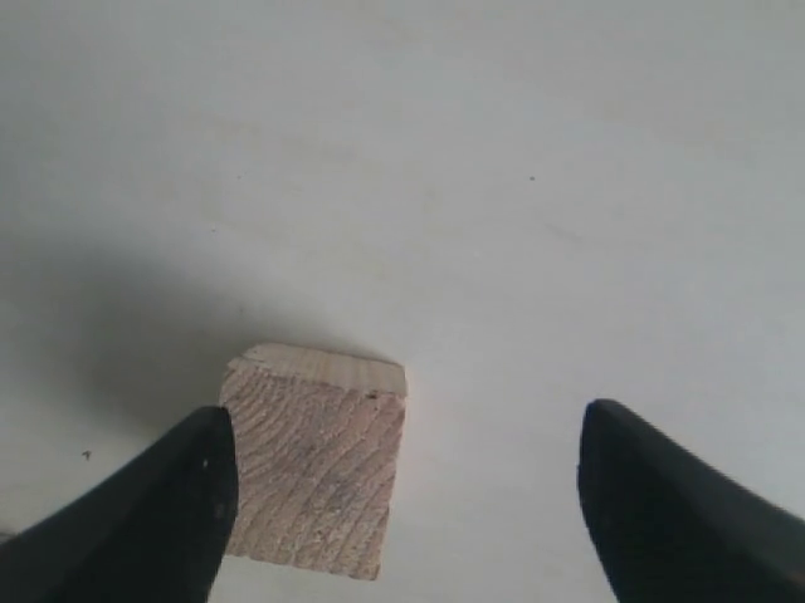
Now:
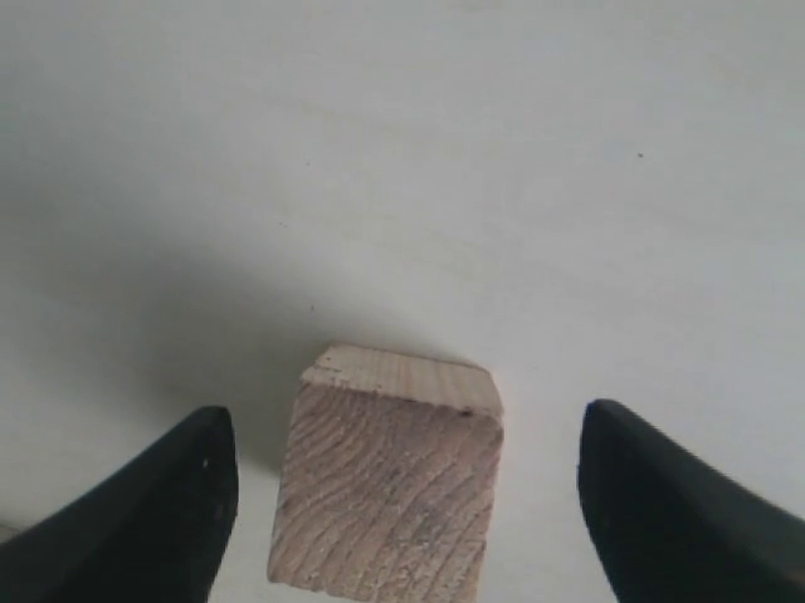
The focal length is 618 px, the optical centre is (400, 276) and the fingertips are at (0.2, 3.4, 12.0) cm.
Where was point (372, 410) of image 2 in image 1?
[291, 394]
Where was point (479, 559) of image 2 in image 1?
[384, 523]
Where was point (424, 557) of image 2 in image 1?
[336, 522]
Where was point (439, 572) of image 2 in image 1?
[349, 535]
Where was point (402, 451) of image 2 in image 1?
[317, 430]
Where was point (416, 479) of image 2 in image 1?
[329, 454]
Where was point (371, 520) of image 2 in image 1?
[289, 491]
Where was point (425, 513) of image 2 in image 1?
[337, 483]
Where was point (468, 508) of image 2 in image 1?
[374, 478]
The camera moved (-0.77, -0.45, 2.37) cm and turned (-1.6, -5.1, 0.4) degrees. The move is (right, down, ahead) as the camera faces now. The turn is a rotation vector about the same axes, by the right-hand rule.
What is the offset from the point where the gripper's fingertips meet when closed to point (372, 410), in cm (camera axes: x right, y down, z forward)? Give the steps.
In image 1: (291, 394)
Lens distortion: small
Without the rotation = (291, 394) rotated by (1.6, 5.1, -0.4) degrees = (348, 375)
Shift in y = 375 − 410 = -35 px
Pixels from centre = 375 − 276 = 99 px
Depth = (focal length × move down − pixels from centre × move ahead) / shift = (618 × (-0.45) − 99 × 2.37) / (-35) = (-278.1 − 234.63) / (-35) = -512.73 / (-35) = 14.6 cm
Right of the camera = (x − centre x) × depth / focal length = (372 − 400) × 14.6 / 618 = -0.7 cm
Down from the camera = (y − centre y) × depth / focal length = (410 − 276) × 14.6 / 618 = 3.2 cm
From the fingertips = (right, down, depth) − fingertips = (-0.7, 3.2, 14.6) − (0.2, 3.4, 12.0) = (-0.9, -0.2, 2.6) cm
Between the fingers? no
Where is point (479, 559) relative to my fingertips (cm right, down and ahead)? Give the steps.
In image 1: (384, 523)
Lens distortion: small
Without the rotation = (384, 523) rotated by (1.6, 5.1, -0.4) degrees = (441, 504)
Shift in y = 504 − 559 = -55 px
Pixels from centre = 504 − 276 = 228 px
Depth = (focal length × move down − pixels from centre × move ahead) / shift = (618 × (-0.45) − 228 × 2.37) / (-55) = (-278.1 − 540.36) / (-55) = -818.46 / (-55) = 14.9 cm
Right of the camera = (x − centre x) × depth / focal length = (479 − 400) × 14.9 / 618 = 1.9 cm
Down from the camera = (y − centre y) × depth / focal length = (559 − 276) × 14.9 / 618 = 6.8 cm
From the fingertips = (right, down, depth) − fingertips = (1.9, 6.8, 14.9) − (0.2, 3.4, 12.0) = (1.7, 3.4, 2.9) cm
Between the fingers? no
